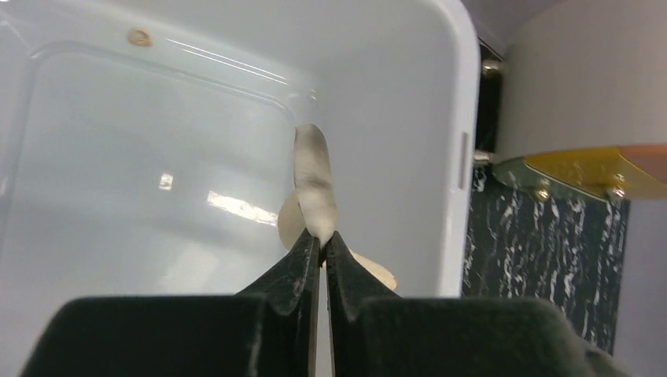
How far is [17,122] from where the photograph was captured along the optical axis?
0.215m

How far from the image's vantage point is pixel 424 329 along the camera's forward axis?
0.032 meters

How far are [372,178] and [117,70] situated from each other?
0.206m

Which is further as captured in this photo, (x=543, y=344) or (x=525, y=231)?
(x=525, y=231)

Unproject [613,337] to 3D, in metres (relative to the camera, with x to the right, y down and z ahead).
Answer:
(0.598, 0.305, 0.702)

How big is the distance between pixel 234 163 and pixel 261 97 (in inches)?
2.52

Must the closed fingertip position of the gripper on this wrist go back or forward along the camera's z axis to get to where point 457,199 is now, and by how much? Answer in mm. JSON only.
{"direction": "forward", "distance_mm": 71}

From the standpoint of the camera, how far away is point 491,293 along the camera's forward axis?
0.482m

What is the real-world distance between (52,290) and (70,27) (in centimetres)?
17.9

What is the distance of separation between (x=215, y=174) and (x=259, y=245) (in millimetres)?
72

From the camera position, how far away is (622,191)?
0.372 m

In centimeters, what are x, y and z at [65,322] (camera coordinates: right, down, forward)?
(-2.6, 1.3, 3.3)

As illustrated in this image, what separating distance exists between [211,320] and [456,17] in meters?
0.244

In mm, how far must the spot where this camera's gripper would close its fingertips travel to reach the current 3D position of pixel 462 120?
134

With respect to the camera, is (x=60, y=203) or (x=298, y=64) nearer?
(x=60, y=203)

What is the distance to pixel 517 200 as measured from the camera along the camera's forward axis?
0.516m

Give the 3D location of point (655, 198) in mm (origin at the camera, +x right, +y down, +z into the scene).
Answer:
(372, 7, 380)

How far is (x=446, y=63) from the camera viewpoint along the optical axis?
0.743 feet

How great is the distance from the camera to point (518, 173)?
0.392m

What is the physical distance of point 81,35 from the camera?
0.762ft

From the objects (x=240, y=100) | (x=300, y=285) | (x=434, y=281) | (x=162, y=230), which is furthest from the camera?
(x=240, y=100)

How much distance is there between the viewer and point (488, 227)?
0.478 meters

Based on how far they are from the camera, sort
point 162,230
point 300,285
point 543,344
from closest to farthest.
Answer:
point 543,344 < point 300,285 < point 162,230

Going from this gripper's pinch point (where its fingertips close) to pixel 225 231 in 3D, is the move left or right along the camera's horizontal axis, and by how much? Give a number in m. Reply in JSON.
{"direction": "left", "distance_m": 0.083}

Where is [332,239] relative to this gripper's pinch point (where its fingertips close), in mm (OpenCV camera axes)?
(4, -1, -23)

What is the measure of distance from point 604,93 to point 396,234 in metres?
0.240
